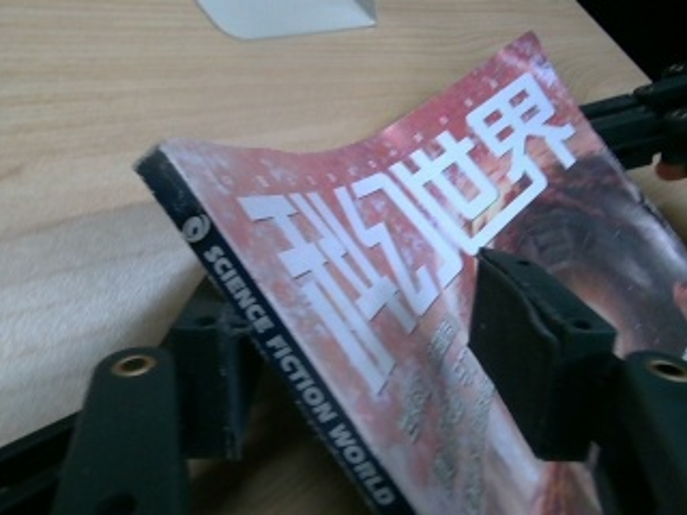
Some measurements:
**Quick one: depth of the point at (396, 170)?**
I'd estimate 147 millimeters.

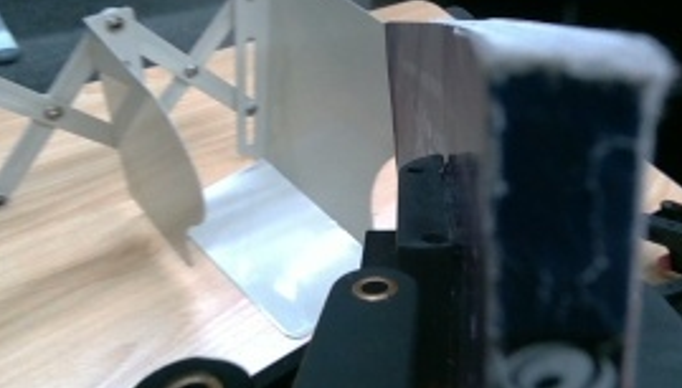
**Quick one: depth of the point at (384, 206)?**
I'd estimate 424 millimeters.

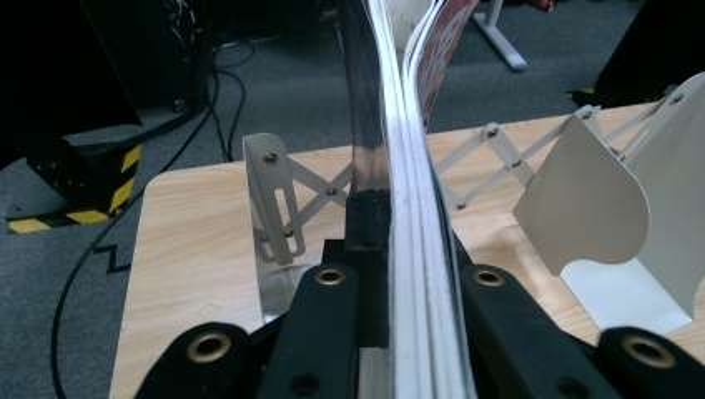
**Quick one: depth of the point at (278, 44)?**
I'd estimate 1727 millimeters.

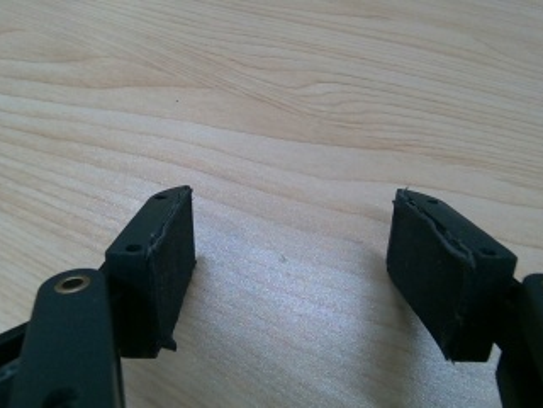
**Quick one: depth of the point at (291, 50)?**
I'd estimate 174 millimeters.

